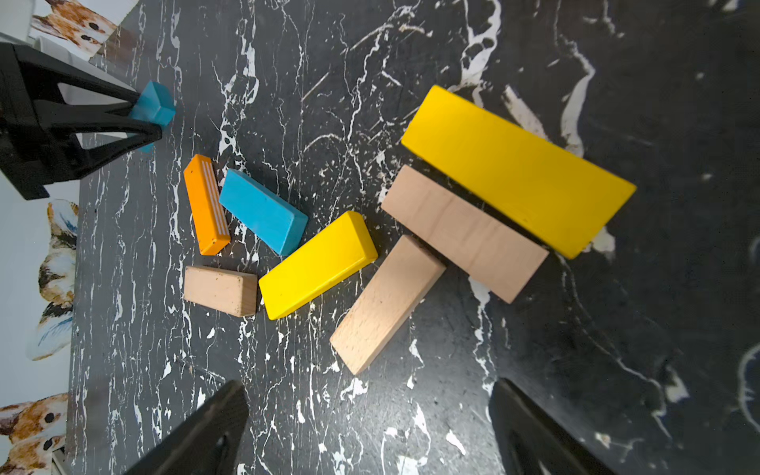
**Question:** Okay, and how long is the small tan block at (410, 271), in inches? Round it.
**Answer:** 3 inches

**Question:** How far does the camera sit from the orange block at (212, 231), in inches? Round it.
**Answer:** 9 inches

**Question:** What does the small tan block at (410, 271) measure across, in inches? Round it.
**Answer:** 1 inch

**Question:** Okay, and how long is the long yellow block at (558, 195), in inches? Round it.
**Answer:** 4 inches

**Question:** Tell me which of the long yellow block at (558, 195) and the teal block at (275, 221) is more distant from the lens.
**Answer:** the teal block

